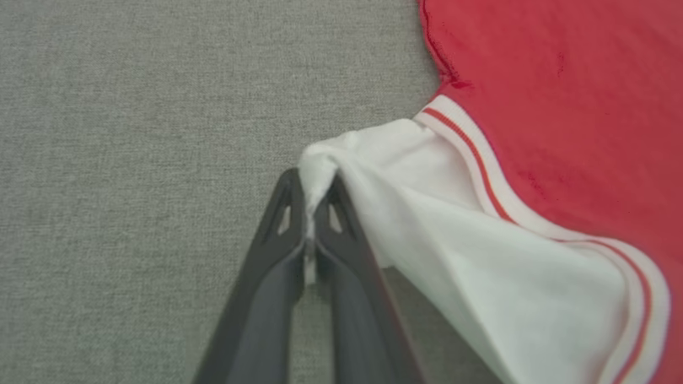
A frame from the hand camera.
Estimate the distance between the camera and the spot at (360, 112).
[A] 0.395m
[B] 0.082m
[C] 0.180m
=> [C] 0.180m
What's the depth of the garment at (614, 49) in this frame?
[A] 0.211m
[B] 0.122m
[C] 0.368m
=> [A] 0.211m
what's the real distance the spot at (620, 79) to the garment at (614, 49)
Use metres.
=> 0.021m
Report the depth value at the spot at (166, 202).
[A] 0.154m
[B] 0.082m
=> [A] 0.154m
